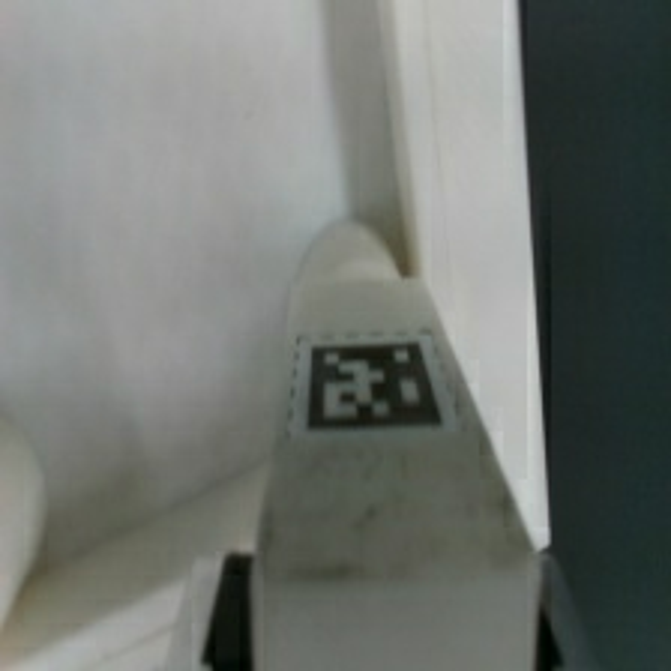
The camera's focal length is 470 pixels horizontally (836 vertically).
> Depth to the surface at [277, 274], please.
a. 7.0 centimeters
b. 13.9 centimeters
b
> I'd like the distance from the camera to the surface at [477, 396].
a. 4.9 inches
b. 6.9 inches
a
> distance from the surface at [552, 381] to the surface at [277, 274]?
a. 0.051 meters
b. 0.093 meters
b
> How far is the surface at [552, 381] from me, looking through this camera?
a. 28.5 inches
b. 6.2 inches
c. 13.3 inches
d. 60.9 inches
b
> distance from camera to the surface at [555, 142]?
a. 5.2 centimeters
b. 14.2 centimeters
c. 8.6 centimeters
b
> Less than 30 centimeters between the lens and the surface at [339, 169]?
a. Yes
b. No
a
